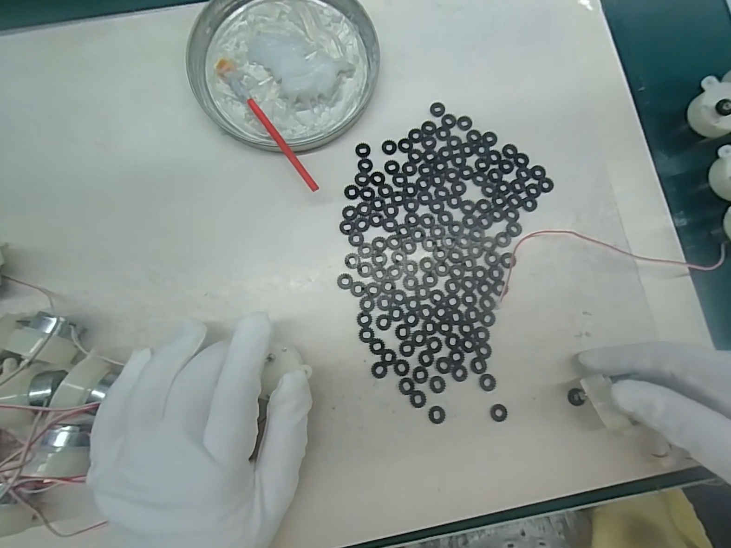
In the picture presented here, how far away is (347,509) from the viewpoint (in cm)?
21.3

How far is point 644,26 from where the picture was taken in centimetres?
26.0

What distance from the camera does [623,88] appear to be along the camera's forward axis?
252 mm

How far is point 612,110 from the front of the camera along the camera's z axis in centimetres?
25.0

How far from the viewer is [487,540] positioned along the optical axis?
0.788 feet

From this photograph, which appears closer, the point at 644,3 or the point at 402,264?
the point at 402,264

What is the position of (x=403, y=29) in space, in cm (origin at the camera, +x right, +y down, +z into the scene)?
(2.8, -18.1, 25.3)

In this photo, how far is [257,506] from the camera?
17.1 centimetres

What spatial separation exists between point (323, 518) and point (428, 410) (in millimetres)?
93

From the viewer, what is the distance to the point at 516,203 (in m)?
0.24

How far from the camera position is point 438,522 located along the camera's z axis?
20.9 centimetres

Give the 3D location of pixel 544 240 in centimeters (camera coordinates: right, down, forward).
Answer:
(12.4, -2.3, 23.6)

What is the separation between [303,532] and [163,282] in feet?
0.59

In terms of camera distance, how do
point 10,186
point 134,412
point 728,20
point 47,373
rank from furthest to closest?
point 728,20
point 10,186
point 47,373
point 134,412

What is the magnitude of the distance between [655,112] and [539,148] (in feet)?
0.29

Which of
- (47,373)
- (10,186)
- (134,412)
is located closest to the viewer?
(134,412)

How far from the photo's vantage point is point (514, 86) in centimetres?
25.0

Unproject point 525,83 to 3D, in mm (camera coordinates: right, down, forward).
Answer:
(118, -139, 251)

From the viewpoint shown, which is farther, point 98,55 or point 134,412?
point 98,55

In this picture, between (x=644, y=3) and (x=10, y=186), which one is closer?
(x=10, y=186)

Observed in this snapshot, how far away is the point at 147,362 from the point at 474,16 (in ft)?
1.05

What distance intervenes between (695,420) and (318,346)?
200 millimetres

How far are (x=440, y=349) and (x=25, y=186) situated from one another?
11.80 inches
